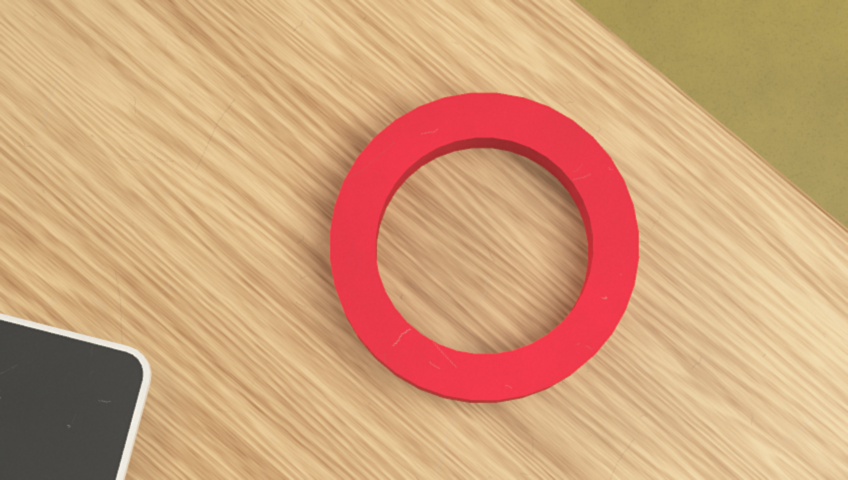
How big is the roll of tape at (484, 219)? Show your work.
Physical size ~ 10.8 cm
Edge pixels: (484, 93), (484, 402)
Size in the image = 402 - 93 = 309 px
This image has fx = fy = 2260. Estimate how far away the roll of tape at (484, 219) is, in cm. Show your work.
Distance from the camera = focal length * physical size / size in the image = 2260 * 10.8 / 309 = 79.0 cm
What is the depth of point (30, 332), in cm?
79.9
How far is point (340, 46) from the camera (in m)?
0.820
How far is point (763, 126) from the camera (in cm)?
169.5
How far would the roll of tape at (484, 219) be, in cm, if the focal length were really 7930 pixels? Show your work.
Distance from the camera = focal length * physical size / size in the image = 7930 * 10.8 / 309 = 277.2 cm
